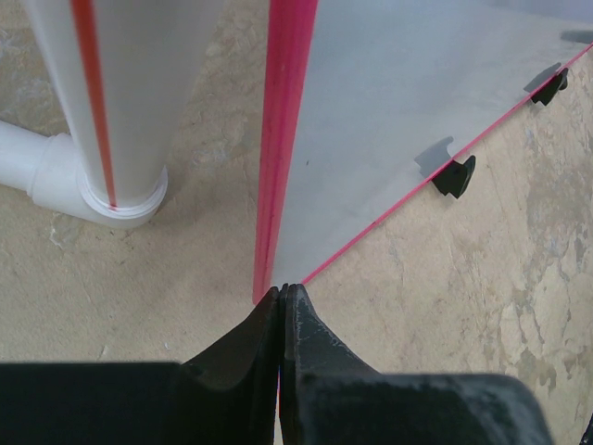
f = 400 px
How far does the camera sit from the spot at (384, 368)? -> Looks like 248 millimeters.
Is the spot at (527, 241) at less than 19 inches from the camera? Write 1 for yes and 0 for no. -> 1
